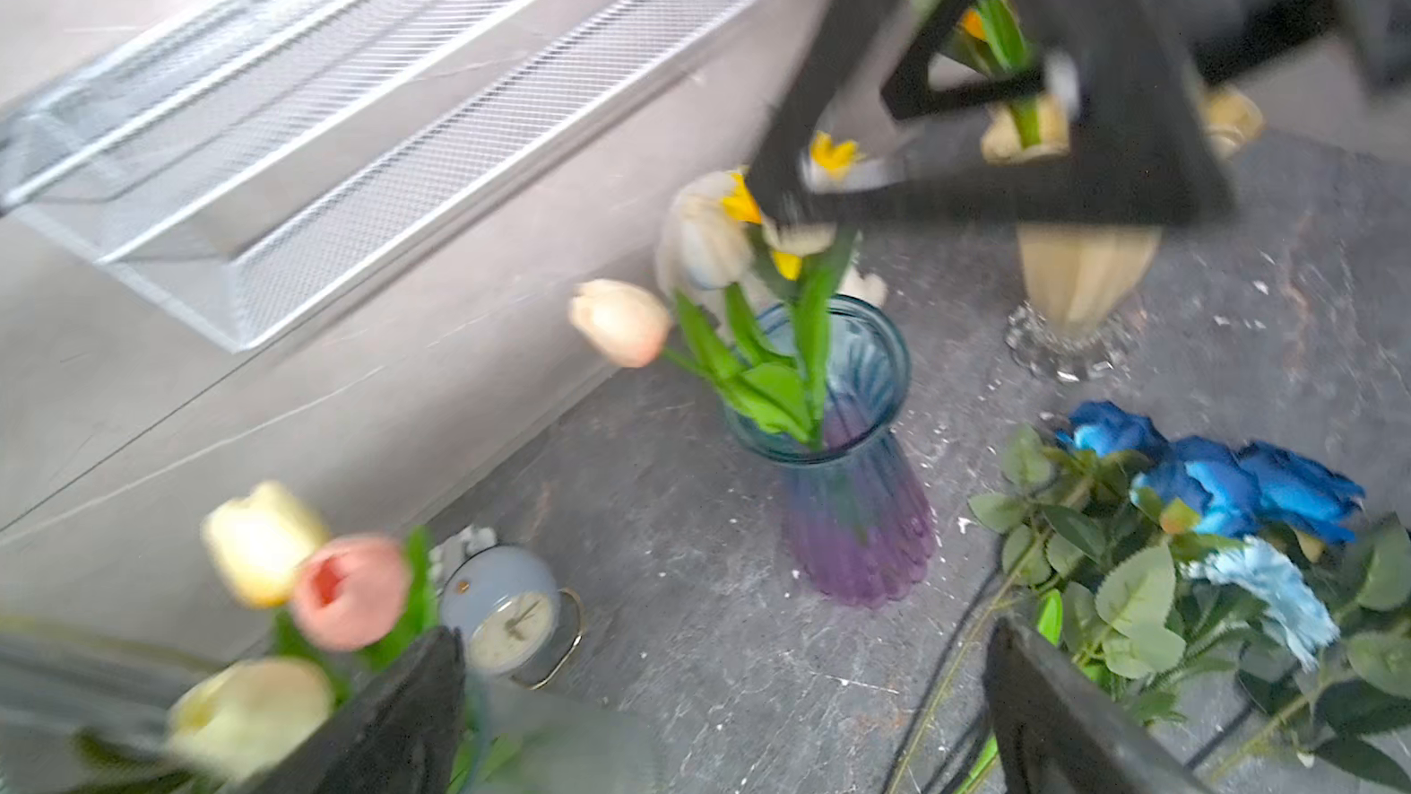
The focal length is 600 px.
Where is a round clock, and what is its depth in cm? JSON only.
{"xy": [499, 594], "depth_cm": 45.9}
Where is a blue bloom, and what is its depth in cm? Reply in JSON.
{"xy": [1252, 567], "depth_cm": 33.8}
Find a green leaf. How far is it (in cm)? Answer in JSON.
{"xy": [1347, 754], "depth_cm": 30.4}
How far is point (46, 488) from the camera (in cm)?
46.5
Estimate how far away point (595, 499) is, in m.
0.58
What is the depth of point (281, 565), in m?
0.24
